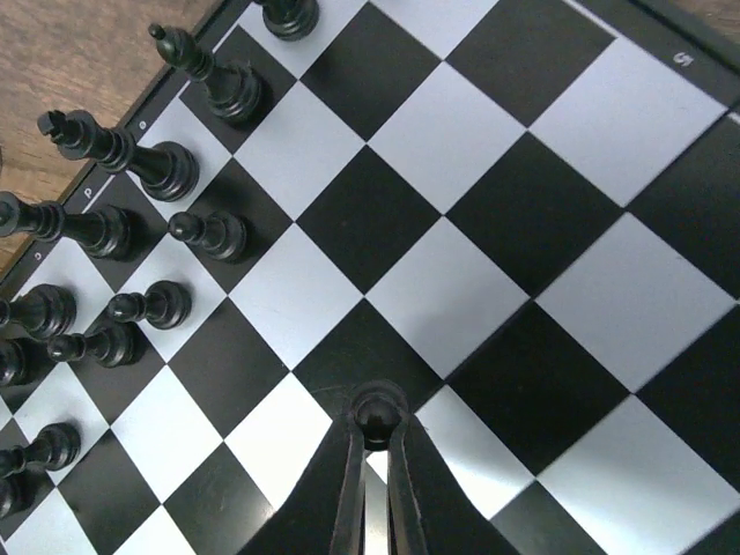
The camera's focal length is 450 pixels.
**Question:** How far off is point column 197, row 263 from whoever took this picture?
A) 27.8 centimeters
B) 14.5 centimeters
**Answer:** B)

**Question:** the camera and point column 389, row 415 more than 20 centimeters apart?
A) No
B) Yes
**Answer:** A)

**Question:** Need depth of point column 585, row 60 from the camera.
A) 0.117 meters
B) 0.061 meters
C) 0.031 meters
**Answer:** A)

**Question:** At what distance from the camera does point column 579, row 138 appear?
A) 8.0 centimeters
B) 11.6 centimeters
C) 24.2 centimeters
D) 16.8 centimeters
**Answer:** B)

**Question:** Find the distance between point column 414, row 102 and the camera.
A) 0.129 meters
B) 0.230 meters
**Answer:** A)

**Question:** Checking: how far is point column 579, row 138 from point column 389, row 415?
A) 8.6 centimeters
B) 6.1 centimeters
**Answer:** A)

